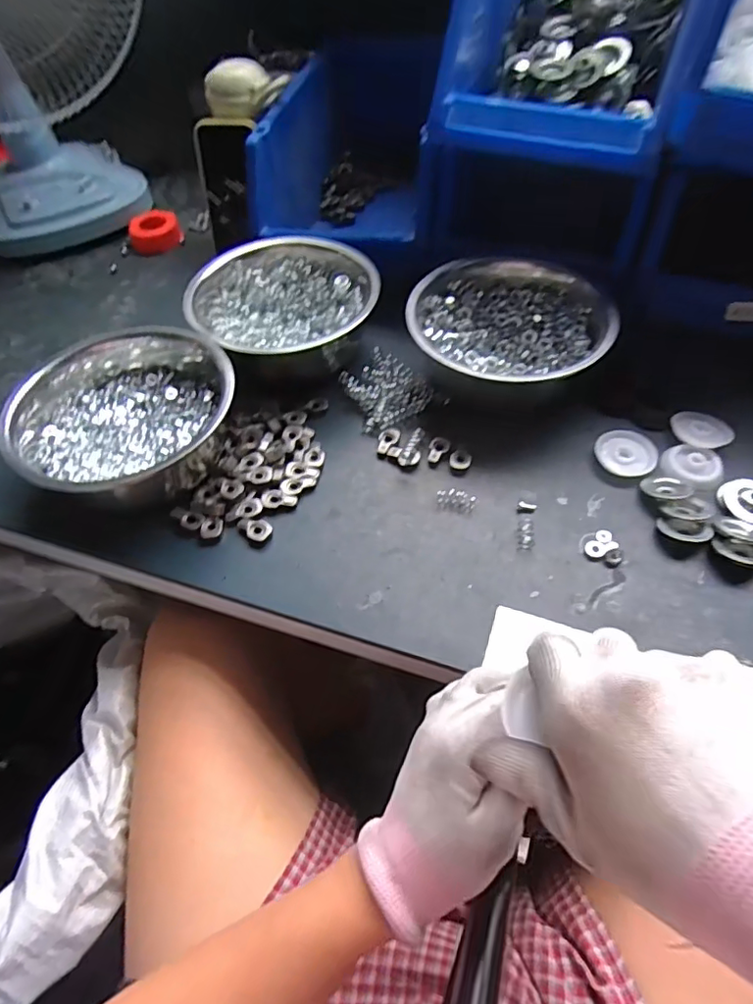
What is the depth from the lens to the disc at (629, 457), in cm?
48.3
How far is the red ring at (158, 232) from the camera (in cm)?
69.7
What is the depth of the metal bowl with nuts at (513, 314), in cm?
52.2
